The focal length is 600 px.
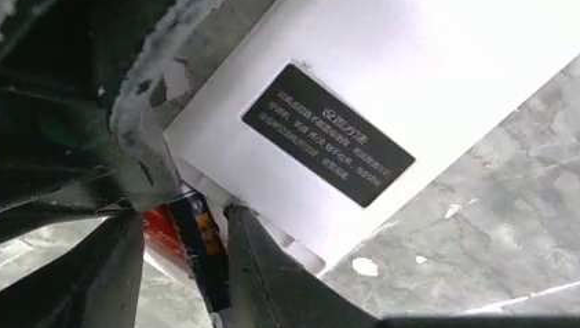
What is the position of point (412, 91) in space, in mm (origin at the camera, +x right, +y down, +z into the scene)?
(26, -16, 132)

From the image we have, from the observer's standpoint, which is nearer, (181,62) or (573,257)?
(181,62)

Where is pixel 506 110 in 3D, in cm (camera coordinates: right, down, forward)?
(4.6, -1.2, 13.7)

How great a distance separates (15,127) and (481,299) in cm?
14.8

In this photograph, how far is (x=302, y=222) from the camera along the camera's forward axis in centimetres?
14.6

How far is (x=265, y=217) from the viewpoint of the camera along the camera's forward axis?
145 mm

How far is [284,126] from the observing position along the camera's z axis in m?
0.13

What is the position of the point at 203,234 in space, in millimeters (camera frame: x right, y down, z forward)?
(-21, 17, 140)

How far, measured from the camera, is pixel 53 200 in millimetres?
106

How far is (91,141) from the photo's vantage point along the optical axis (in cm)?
8.7

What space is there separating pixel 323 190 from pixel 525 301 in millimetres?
81

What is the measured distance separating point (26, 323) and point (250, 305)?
0.098 feet

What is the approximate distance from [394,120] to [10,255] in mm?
115

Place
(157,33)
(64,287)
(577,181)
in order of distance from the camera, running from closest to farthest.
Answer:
(157,33)
(64,287)
(577,181)

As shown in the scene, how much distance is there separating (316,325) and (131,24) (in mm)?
50

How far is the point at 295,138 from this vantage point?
136mm

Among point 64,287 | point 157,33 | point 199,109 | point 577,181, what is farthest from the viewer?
point 577,181

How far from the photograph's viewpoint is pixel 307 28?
12.4cm

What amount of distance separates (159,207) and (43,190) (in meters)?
0.05

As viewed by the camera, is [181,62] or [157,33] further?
[181,62]

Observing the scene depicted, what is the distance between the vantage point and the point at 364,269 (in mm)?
177

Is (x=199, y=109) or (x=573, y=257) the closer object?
(x=199, y=109)

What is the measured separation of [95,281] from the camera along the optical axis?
90 millimetres
